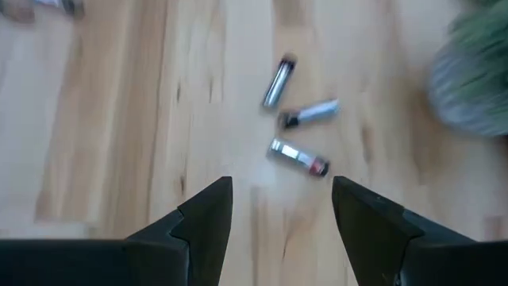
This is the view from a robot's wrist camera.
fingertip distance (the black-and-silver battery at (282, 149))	9.2 cm
